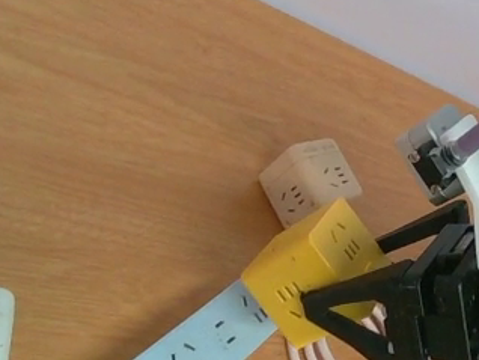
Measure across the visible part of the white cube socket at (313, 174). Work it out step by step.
True span ≈ 7.2 cm
Endpoints: (267, 196), (345, 161)
Span in pixels = √((345 - 267)² + (196 - 161)²) = 85 px
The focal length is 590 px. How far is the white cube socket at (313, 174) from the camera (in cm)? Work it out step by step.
Distance from the camera = focal length × true span / span in pixels = 590 × 7.2 / 85 = 50.0 cm
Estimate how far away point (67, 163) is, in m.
0.401
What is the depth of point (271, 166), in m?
0.488
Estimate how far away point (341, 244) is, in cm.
34.2
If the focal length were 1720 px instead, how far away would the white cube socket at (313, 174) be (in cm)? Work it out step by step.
Distance from the camera = focal length × true span / span in pixels = 1720 × 7.2 / 85 = 145.7 cm
